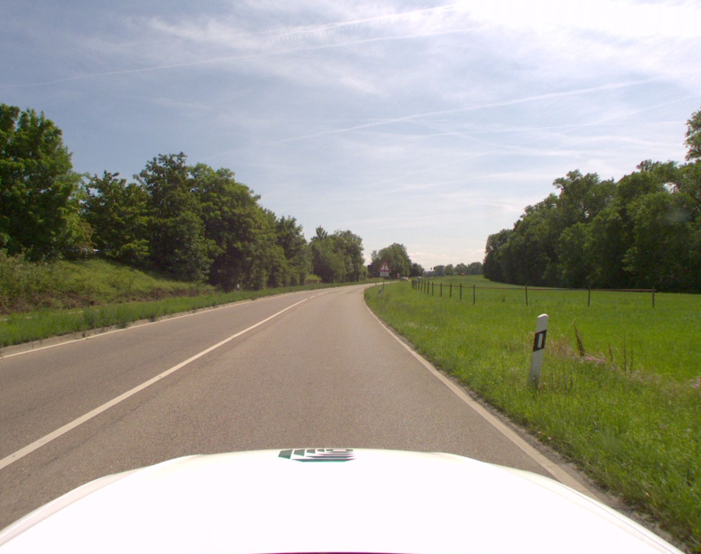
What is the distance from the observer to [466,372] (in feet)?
22.6

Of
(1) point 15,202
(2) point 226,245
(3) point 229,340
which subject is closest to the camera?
(3) point 229,340

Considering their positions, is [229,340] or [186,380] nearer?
[186,380]

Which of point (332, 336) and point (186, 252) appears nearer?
point (332, 336)

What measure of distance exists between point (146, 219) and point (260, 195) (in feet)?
46.7

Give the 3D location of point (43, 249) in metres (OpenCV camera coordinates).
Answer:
(-17.47, -1.54, 24.30)

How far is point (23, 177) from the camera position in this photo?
24.3m

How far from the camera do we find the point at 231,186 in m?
45.7

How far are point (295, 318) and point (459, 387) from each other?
36.7 feet

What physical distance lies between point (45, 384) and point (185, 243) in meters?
29.9

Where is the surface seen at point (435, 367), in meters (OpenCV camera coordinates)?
(1.37, 1.49, 7.84)

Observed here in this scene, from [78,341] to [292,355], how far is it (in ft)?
18.0

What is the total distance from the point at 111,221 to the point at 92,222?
1.39 metres

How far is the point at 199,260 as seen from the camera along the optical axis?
35.7 meters

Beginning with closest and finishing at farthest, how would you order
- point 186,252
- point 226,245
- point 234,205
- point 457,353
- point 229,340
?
point 457,353, point 229,340, point 186,252, point 226,245, point 234,205

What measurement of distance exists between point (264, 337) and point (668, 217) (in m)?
91.9

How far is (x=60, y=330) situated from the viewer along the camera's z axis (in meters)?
10.6

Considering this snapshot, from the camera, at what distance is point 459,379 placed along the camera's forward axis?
6.80 m

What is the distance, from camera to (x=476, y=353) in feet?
25.5

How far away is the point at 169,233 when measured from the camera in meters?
34.6

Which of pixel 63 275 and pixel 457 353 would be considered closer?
pixel 457 353

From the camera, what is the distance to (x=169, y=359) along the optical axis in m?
8.03

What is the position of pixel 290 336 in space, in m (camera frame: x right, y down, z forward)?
(-1.58, 1.48, 11.36)
